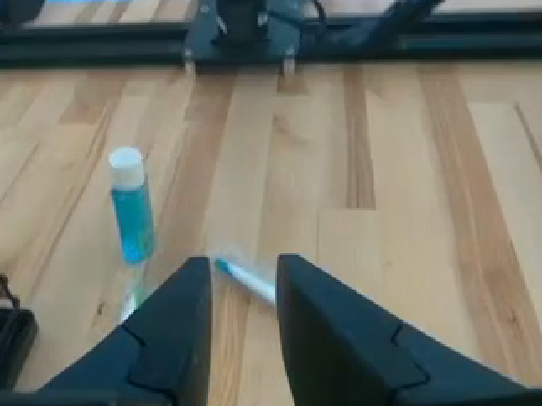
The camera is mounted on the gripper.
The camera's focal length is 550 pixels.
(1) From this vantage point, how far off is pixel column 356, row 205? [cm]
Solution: 43.3 centimetres
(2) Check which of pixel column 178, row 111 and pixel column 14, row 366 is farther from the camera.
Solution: pixel column 178, row 111
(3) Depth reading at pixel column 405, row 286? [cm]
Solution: 37.9 centimetres
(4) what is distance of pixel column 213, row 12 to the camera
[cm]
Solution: 62.3 centimetres
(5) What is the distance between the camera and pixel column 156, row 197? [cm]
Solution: 44.7 centimetres
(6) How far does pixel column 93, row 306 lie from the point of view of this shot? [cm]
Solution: 37.1 centimetres
